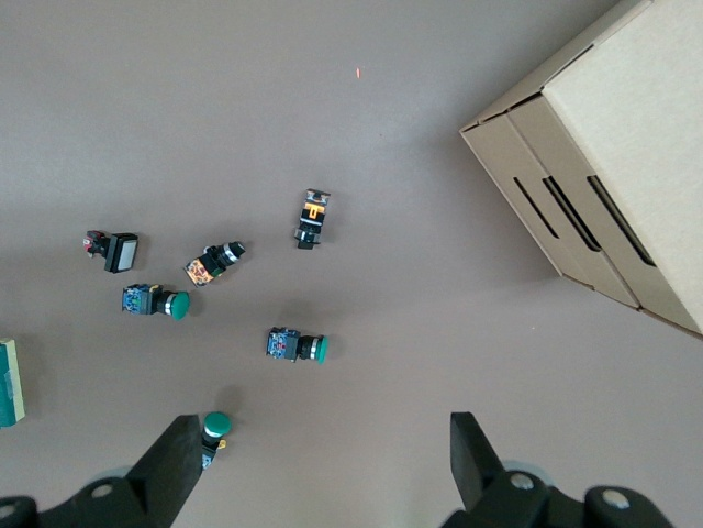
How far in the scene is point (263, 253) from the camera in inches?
22.49

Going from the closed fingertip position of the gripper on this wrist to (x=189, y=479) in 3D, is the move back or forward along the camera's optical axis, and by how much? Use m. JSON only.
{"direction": "back", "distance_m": 0.027}

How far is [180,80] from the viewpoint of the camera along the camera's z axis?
1.737ft

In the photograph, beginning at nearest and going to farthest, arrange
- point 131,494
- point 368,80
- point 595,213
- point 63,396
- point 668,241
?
point 131,494 → point 668,241 → point 595,213 → point 368,80 → point 63,396

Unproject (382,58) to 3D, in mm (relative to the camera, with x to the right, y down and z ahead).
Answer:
(35, -256, 523)

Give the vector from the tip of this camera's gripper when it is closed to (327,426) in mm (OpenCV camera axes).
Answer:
(-28, 175, 457)

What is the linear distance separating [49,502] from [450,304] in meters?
0.677

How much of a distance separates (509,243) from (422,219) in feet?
0.399

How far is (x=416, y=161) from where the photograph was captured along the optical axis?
54.7 cm

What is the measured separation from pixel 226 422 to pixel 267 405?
2.40 inches

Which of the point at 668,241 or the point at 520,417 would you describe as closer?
the point at 668,241

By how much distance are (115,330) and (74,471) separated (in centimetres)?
24.1

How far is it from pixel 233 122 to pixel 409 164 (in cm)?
23.0

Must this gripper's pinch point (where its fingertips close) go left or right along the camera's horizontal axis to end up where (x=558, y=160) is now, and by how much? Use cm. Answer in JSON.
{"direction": "right", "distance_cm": 17.8}

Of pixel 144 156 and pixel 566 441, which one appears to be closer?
pixel 144 156

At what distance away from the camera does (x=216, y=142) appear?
54.4 centimetres

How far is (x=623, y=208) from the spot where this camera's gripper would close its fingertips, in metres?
0.275

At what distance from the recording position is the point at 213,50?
20.57 inches

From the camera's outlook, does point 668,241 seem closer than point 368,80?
Yes

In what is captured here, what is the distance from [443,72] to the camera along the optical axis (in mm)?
525

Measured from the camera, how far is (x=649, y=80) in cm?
29.1

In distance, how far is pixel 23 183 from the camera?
1.820ft

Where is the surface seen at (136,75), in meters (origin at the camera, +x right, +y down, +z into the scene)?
(-0.273, -0.239, 0.528)

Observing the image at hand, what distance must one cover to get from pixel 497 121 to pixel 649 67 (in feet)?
0.441

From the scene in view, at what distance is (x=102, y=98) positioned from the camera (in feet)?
1.751

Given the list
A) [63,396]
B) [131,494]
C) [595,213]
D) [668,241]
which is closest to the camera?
[131,494]

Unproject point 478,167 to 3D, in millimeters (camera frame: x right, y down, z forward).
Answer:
(160, -126, 548)
